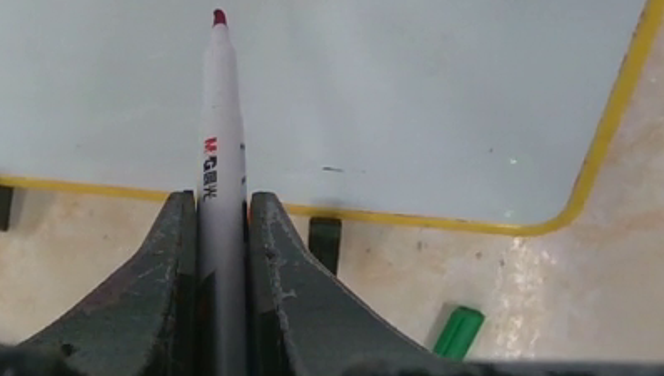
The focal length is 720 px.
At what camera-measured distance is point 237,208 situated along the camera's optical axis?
13.1 centimetres

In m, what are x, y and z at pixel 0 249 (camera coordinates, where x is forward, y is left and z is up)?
(0.328, 0.156, -0.029)

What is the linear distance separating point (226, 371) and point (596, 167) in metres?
0.203

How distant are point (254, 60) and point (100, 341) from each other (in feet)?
0.593

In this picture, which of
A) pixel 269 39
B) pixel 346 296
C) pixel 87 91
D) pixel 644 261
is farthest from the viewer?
pixel 644 261

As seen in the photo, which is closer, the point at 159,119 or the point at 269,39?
the point at 269,39

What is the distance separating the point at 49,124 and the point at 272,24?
0.108 meters

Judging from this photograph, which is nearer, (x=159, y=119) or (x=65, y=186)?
(x=159, y=119)

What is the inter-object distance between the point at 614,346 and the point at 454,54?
0.508 feet

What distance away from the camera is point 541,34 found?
22.7 centimetres

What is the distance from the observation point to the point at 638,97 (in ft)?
1.042

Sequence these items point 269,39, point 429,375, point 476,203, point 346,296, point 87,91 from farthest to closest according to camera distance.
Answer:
point 476,203 > point 87,91 > point 269,39 > point 346,296 > point 429,375

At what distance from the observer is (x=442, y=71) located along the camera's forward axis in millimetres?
241

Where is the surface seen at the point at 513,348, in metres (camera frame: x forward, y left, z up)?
(0.319, -0.074, -0.066)

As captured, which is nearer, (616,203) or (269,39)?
(269,39)

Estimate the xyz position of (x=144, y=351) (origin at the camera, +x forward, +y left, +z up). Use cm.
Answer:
(7.1, 1.9, -1.6)

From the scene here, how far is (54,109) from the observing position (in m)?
0.271

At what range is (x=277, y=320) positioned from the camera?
3.33 inches

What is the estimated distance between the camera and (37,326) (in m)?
0.327

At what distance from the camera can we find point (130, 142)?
28.1 cm

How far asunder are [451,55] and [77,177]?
166 millimetres

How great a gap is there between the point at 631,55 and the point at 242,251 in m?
0.162

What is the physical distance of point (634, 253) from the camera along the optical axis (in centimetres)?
31.8
